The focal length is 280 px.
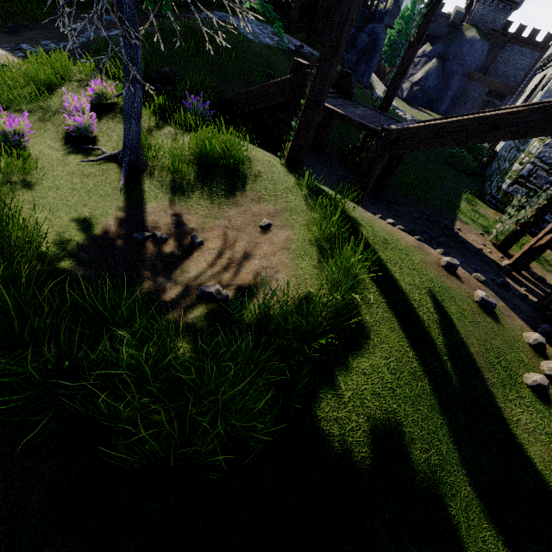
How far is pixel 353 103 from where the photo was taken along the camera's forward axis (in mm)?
8500

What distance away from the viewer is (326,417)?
2.70 metres

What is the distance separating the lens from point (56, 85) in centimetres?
691

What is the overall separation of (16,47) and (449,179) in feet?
63.2

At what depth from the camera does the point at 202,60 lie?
9.31 meters

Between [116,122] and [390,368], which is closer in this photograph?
[390,368]

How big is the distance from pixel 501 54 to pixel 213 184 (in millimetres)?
61006

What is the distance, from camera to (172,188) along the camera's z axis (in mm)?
5273

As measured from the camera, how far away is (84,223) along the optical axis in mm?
4125

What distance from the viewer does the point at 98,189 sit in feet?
16.0

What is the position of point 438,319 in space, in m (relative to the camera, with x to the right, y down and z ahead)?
(2.27, 0.61, 3.86)

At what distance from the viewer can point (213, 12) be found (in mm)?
12773

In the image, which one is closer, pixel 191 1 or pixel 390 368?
pixel 390 368

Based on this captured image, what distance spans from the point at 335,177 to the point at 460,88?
47.9 m

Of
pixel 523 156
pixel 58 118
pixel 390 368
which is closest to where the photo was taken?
pixel 390 368

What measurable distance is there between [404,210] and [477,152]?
15.1 m

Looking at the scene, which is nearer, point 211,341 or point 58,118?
point 211,341

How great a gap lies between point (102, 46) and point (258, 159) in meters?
7.37

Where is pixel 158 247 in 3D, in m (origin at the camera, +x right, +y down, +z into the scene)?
(-1.78, -0.42, 4.18)

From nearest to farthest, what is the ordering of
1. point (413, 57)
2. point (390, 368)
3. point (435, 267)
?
point (390, 368), point (435, 267), point (413, 57)

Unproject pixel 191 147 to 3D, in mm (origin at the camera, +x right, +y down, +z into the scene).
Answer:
(-1781, -2685, 5785)

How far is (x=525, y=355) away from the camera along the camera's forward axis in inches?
164

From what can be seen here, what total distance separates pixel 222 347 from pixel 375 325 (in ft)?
6.46
